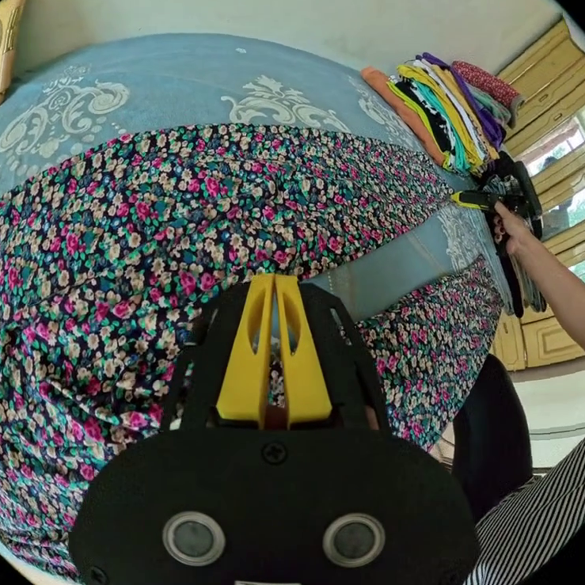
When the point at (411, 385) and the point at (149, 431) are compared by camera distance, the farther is the point at (411, 385).
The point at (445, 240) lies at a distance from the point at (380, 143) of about 25.7 centimetres.
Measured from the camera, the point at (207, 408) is 6.1 centimetres away.
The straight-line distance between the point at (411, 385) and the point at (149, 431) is 30.7 centimetres.
